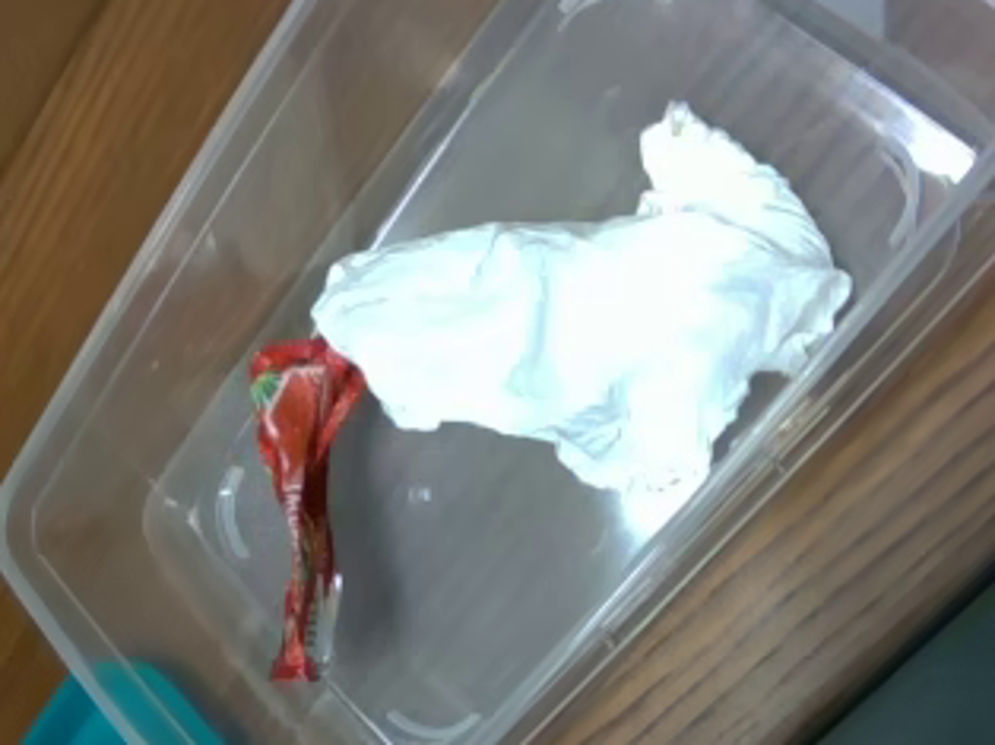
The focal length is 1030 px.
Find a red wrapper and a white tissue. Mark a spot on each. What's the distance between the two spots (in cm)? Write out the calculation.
Red wrapper: pixel (308, 385), depth ≈ 39.7 cm
White tissue: pixel (584, 337), depth ≈ 33.6 cm
Gap across the image ≈ 9.6 cm
Depth gap = 39.7 - 33.6 = 6.1 cm
Straight-line distance = √(gap across the image² + depth gap²) = √(9.6² + 6.1²) = 11.4 cm
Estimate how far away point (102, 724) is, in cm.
48.2
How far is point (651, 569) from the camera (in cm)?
35.4
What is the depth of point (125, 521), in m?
0.453
